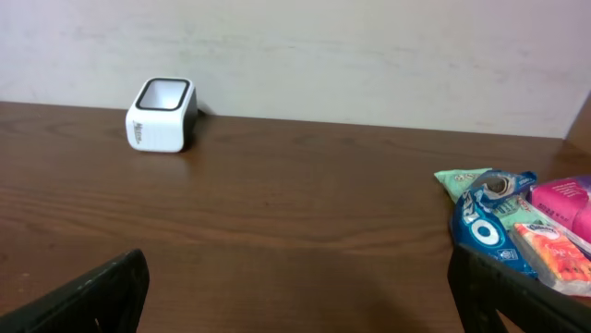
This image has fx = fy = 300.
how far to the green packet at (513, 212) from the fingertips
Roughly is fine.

14 inches

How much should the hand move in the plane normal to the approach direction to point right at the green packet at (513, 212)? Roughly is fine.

right: 10 inches and down: 5 inches

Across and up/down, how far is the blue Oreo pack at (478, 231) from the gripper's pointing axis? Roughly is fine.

right: 8 inches and down: 5 inches

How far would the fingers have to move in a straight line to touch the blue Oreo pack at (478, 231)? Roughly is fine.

12 inches

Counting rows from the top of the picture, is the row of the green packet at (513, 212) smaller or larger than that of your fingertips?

smaller

